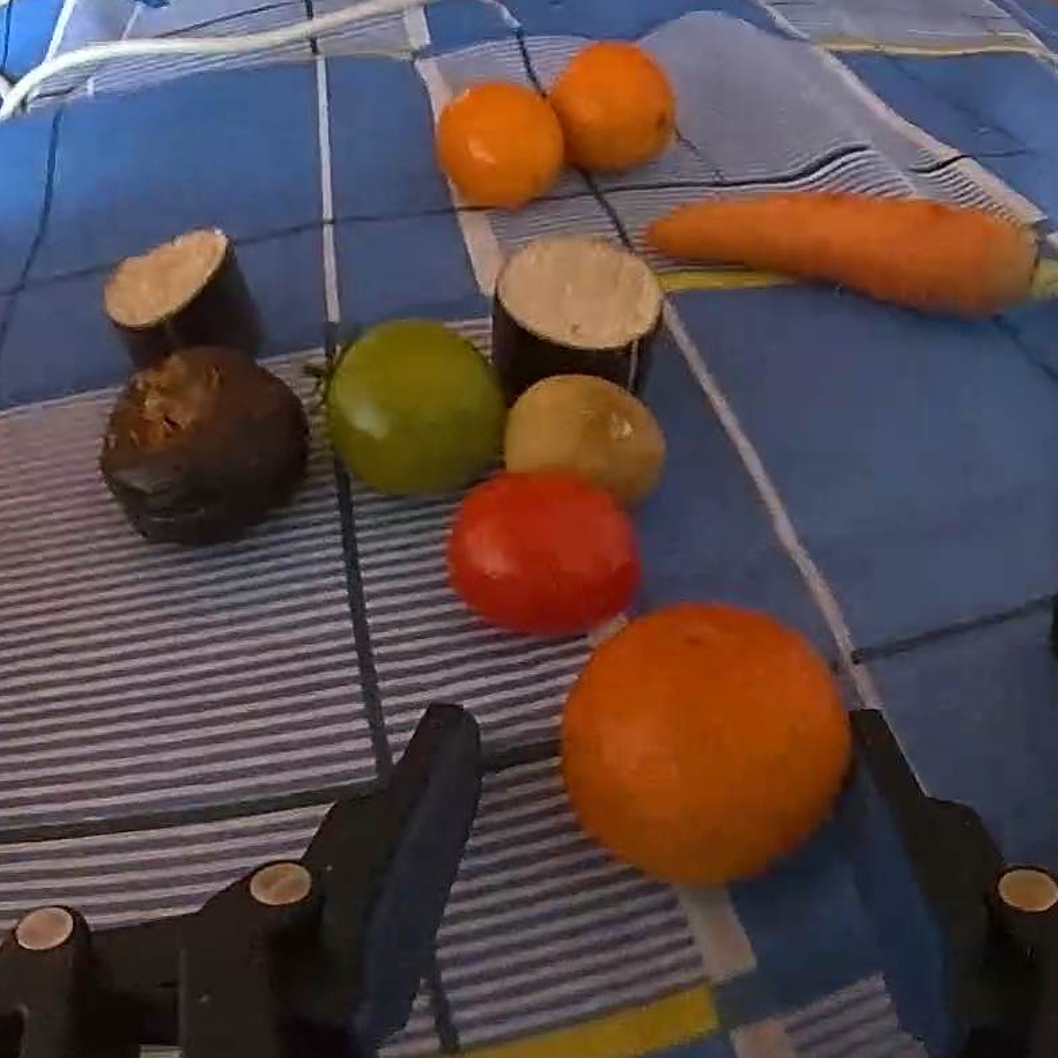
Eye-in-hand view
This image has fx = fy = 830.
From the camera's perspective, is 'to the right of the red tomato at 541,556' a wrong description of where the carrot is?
No.

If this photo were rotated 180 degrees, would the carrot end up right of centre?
No.

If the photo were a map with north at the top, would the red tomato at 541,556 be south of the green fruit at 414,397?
Yes.

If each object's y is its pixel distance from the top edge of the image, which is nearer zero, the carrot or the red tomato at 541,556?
The carrot.

